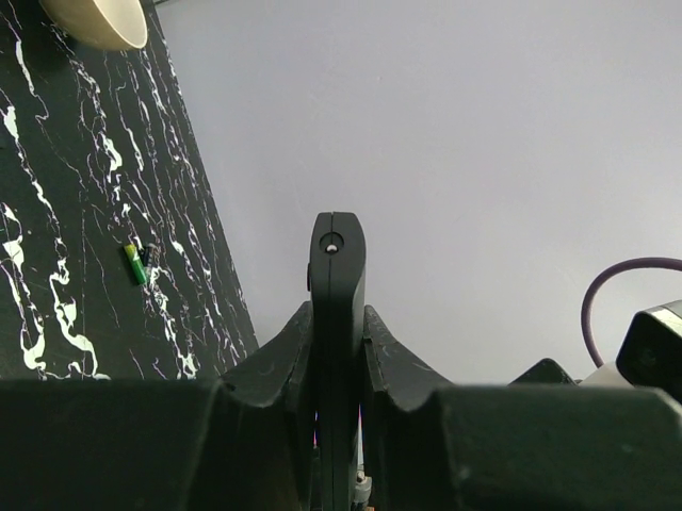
Q1. Distance of the spot at pixel [659, 474] from the lens?
A: 5.5 centimetres
B: 10.3 centimetres
C: 3.0 centimetres
D: 1.6 centimetres
A1. C

Q2. How far away does the spot at pixel [287, 115] sit from the point where this was shot?
A: 132.6 centimetres
B: 232.3 centimetres
C: 75.7 centimetres
D: 407.0 centimetres
A2. C

Q3. Guess how far the spot at pixel [236, 406] is from the lens.
A: 8.2 centimetres
B: 2.0 centimetres
C: 16.5 centimetres
D: 4.1 centimetres
A3. D

Q4. Looking at this photo, what's the depth of the spot at pixel [357, 127]?
A: 75.2 centimetres
B: 20.3 centimetres
C: 39.1 centimetres
A4. A

Q5. Give the depth of the spot at pixel [278, 356] relative to the camera.
A: 5.3 centimetres
B: 9.6 centimetres
A5. B

